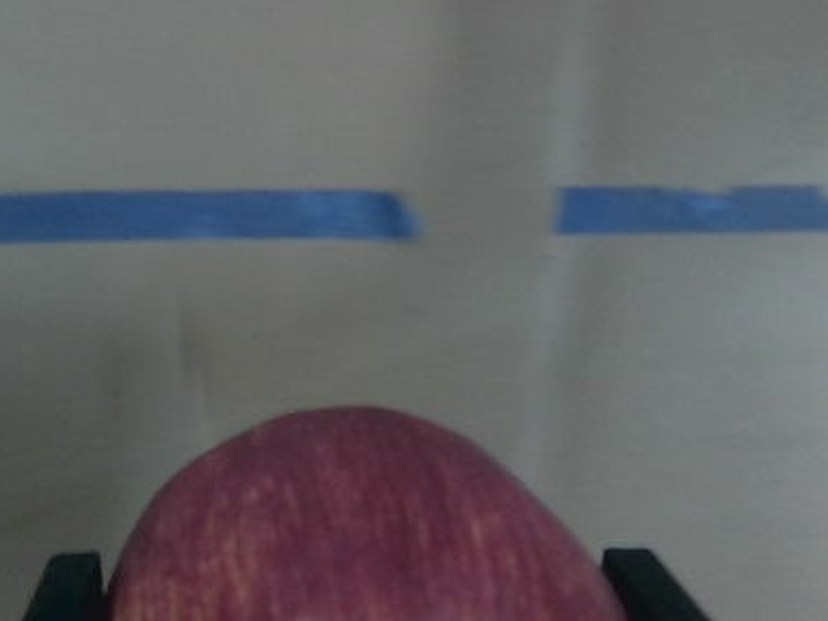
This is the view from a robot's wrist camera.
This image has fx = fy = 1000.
planar end effector move to the red apple at pixel column 342, row 578 (inches): left by 0.1, up by 0.4
